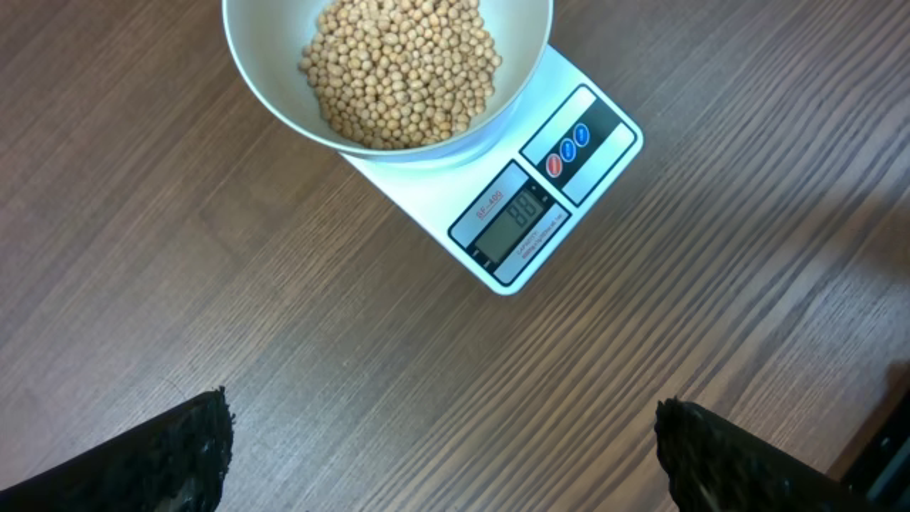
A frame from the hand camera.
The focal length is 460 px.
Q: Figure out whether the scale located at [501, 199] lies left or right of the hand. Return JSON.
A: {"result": "right"}
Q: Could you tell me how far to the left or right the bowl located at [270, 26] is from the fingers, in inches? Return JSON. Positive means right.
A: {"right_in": -4.2}
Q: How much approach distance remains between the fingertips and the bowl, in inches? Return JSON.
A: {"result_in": 8.7}
